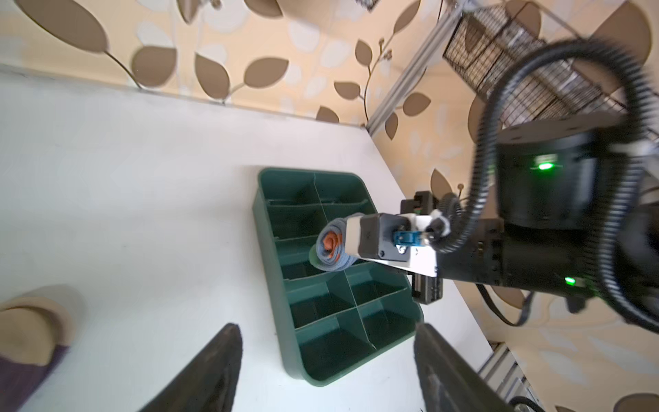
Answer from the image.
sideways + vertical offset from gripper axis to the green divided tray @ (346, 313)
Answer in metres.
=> right by 0.03 m, down by 0.23 m
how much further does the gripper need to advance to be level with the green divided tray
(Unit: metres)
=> approximately 0.20 m
